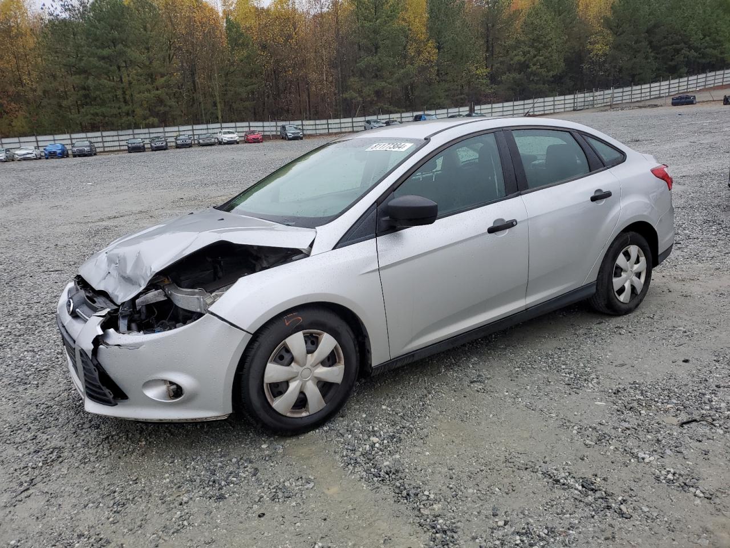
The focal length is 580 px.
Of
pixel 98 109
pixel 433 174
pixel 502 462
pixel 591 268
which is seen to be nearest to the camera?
pixel 502 462

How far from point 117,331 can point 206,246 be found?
24.5 inches

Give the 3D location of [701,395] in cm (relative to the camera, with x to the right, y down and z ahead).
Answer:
(193, 70, 334)

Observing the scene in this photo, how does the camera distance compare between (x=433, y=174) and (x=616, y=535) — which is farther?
(x=433, y=174)

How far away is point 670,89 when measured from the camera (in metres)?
70.9

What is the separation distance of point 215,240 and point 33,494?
4.93 feet

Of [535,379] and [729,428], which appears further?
[535,379]

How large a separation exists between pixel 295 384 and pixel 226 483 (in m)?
0.57

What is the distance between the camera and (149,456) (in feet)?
9.97

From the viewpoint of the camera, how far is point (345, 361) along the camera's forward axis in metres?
3.15

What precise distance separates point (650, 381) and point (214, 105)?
239 ft

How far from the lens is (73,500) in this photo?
273cm

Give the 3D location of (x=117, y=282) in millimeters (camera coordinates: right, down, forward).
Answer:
(-1355, 48, 3184)

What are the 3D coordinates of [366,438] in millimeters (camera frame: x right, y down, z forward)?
(11, 876, 3102)

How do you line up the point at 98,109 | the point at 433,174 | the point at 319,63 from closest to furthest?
the point at 433,174
the point at 98,109
the point at 319,63

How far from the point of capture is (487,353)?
409 cm

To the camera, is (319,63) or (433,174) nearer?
(433,174)

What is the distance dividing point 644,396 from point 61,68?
2680 inches

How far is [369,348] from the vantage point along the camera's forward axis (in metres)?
3.25

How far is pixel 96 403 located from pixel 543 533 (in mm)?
2240

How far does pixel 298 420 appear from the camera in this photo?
3.07 m

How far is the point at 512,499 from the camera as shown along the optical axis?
2.56 m

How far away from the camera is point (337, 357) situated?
3125 millimetres
